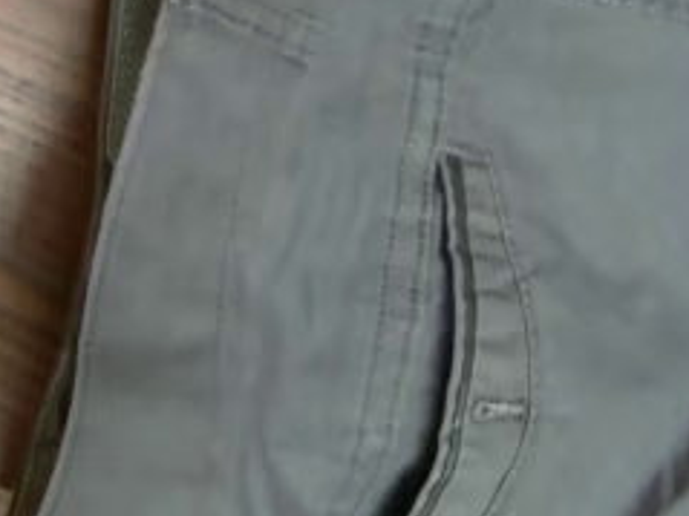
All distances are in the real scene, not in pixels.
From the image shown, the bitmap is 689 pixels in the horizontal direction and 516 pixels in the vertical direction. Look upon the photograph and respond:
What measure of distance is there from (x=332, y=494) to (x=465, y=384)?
5.0cm

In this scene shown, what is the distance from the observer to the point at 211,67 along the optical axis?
9.05 inches

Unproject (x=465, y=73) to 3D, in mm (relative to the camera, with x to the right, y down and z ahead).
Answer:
(33, -53, 281)

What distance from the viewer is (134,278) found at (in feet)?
0.740

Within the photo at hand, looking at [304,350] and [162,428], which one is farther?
[304,350]

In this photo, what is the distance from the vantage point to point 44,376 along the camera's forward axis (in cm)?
24.3

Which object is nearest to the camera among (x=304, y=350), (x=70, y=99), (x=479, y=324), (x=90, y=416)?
(x=90, y=416)

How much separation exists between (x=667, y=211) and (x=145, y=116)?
0.182 m

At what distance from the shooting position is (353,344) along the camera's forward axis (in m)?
0.266

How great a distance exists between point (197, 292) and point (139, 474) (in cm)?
4.8

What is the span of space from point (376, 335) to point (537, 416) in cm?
6.1

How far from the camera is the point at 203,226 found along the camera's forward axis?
9.26 inches

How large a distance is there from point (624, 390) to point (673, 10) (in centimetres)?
11.9

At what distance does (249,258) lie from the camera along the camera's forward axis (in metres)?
0.244

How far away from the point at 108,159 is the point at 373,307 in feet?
0.289

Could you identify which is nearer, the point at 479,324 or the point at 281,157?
the point at 281,157

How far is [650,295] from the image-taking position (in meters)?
0.324

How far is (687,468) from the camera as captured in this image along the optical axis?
1.105 feet

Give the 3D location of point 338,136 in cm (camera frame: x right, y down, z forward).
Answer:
(-0.3, -3.3, 25.9)

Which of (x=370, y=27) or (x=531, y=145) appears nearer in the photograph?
(x=370, y=27)

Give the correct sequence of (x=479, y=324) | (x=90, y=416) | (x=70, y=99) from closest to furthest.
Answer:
(x=90, y=416)
(x=70, y=99)
(x=479, y=324)

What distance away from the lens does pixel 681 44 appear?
1.031ft

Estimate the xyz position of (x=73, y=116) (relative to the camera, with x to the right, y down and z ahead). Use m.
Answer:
(-0.071, -0.037, 0.238)
